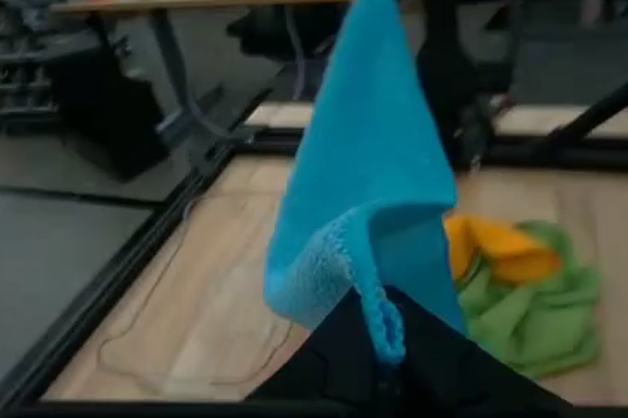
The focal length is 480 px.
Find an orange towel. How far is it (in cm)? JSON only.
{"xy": [524, 261], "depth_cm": 49.4}
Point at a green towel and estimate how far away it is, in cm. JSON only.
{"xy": [528, 320], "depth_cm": 47.7}
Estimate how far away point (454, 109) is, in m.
0.708
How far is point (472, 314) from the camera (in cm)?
48.9
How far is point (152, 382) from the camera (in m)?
0.509
